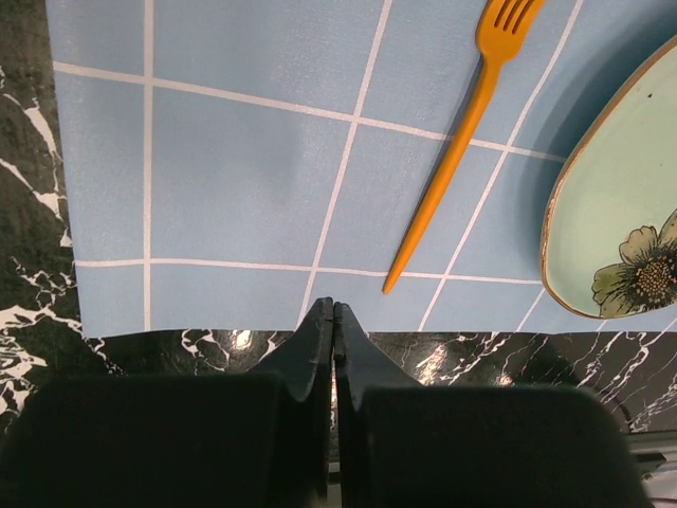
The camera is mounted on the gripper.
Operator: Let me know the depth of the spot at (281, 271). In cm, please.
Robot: 21.8
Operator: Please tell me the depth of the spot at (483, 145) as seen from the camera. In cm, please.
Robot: 20.2
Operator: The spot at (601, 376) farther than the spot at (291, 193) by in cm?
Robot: 19.0
